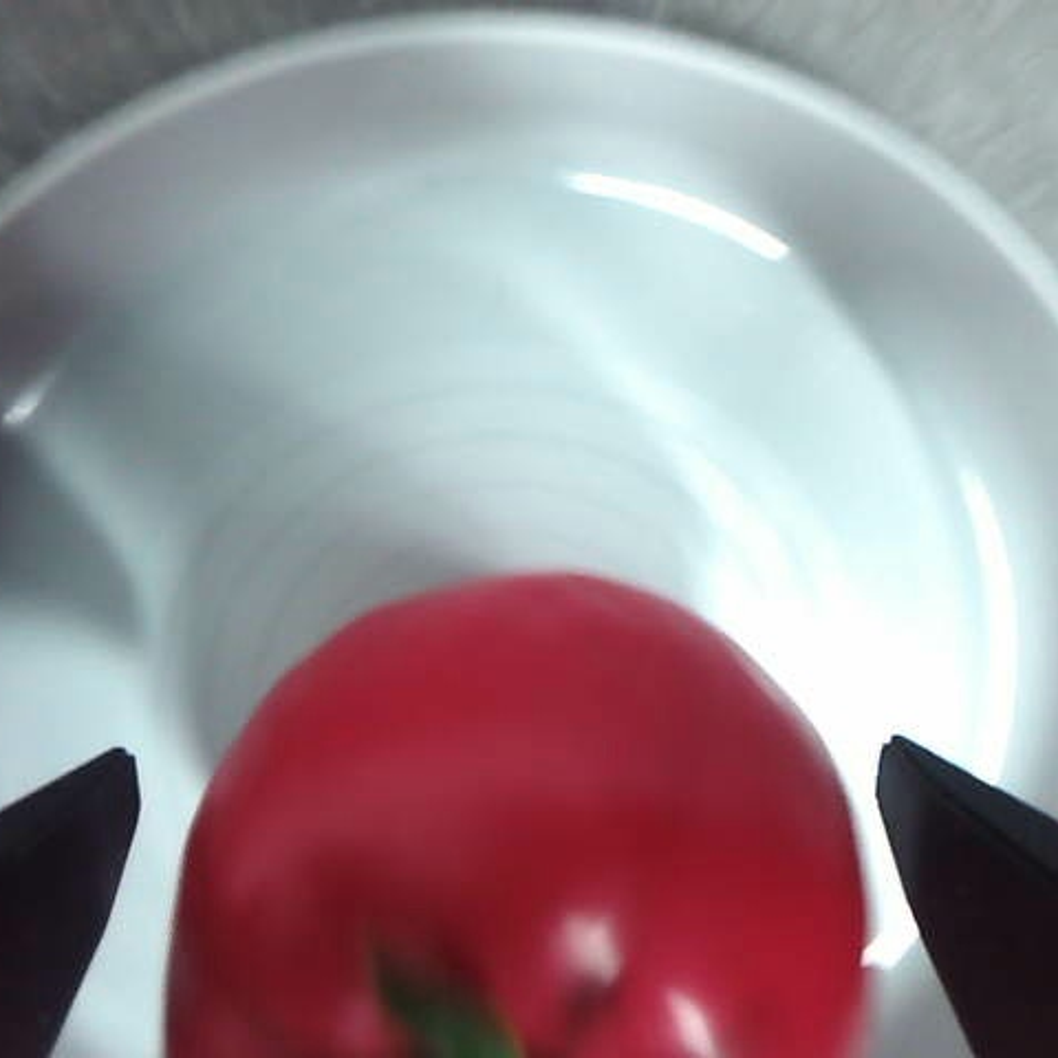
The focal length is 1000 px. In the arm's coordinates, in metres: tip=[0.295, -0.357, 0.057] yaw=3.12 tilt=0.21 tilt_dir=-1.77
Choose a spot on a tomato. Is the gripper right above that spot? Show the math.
Tomato: at (519, 827)
Going straight down, the gripper lands at: (520, 770)
Gap right in the image: about -0.001 m
Gap up in the image: about 0.008 m (measured in the arm's xy plane; from this camera angle, the point appears below the landing spot)
Image right, in the arm's axes = (cos(yaw), sin(yaw)) = (cos(3.12), sin(3.12)) = (-1.000, 0.022)
Image up, in the arm's axes = (-sin(yaw), cos(yaw)) = (-0.022, -1.000)
Move = gap right * image right + gap up * image up = -0.001 * (-1.000, 0.022) + 0.008 * (-0.022, -1.000) = (0.001, -0.008) m
Goal = tip + move = (0.295, -0.357) + (0.001, -0.008) = (0.296, -0.365) m
Distance to move = sqrt(0.001^2 + (-0.008)^2) = 0.008 m
Lined up (within 0.02 m)? 0.008 < 0.02, so yes
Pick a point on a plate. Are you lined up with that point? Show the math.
Plate: at (1026, 375)
Going straight down, the gripper lands at: (520, 770)
Gap right in the image: about 0.068 m
Gap up in the image: about 0.047 m
Image right, in the arm's axes = (cos(yaw), sin(yaw)) = (cos(3.12), sin(3.12)) = (-1.000, 0.022)
Image up, in the arm's axes = (-sin(yaw), cos(yaw)) = (-0.022, -1.000)
Move = gap right * image right + gap up * image up = 0.068 * (-1.000, 0.022) + 0.047 * (-0.022, -1.000) = (-0.069, -0.046) m
Goal = tip + move = (0.295, -0.357) + (-0.069, -0.046) = (0.226, -0.403) m
Distance to move = sqrt((-0.069)^2 + (-0.046)^2) = 0.083 m
Lined up (within 0.02 m)? 0.083 >= 0.02, so no
